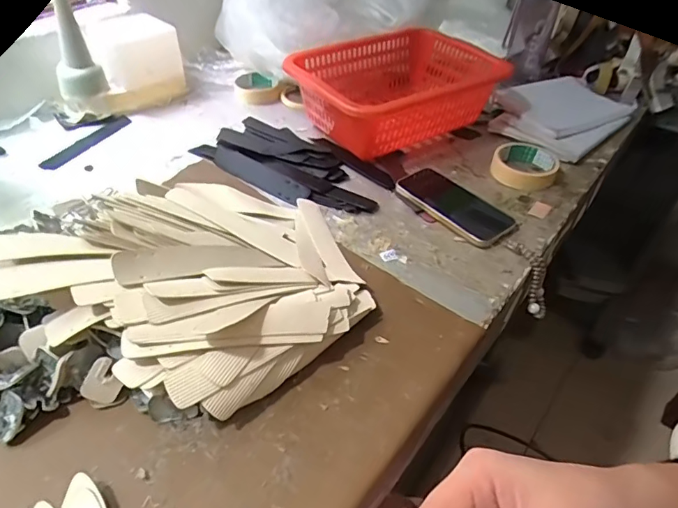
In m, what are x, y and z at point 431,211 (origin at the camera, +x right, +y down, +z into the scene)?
(0.121, -0.055, 0.636)

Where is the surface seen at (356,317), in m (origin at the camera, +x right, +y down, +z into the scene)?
(0.018, 0.064, 0.486)

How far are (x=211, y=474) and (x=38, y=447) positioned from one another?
0.148 metres

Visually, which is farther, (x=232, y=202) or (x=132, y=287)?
(x=232, y=202)

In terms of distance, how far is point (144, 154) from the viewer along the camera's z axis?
74.0cm

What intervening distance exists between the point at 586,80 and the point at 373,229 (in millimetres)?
599

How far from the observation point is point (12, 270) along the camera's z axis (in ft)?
1.296

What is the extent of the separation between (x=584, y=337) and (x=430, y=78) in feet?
2.853

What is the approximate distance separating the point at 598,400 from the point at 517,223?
2.893 feet

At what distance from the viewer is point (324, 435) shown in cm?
41.4

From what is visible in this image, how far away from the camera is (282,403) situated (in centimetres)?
43.6

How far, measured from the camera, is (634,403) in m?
1.256

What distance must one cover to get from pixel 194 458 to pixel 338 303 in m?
0.187

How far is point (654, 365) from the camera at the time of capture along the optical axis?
1.318 m

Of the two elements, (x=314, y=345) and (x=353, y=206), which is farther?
(x=353, y=206)

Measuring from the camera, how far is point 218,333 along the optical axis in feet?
1.360

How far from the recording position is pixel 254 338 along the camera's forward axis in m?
0.424

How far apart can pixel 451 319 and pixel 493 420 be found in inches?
34.80

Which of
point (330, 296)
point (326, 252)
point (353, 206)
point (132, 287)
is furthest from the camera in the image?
point (353, 206)

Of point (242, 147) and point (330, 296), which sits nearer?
point (330, 296)

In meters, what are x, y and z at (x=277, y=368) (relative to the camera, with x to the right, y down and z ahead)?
(-0.055, 0.102, 0.431)

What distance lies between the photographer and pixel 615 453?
3.959ft

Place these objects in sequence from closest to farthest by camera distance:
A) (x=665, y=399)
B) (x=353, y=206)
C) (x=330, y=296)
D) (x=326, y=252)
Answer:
(x=330, y=296), (x=326, y=252), (x=353, y=206), (x=665, y=399)
